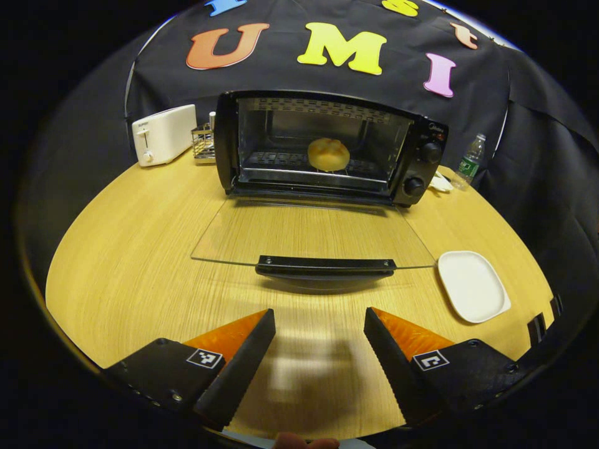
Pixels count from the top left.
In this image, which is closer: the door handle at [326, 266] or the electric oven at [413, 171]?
The door handle.
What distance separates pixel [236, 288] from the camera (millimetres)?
Approx. 184 millimetres.
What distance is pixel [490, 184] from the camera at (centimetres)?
Approx. 60.3 centimetres.
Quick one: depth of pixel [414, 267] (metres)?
Approx. 0.210 metres.
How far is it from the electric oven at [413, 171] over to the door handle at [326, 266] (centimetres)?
Approx. 20.9 centimetres.
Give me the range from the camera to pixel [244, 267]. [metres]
Approx. 0.205 metres.
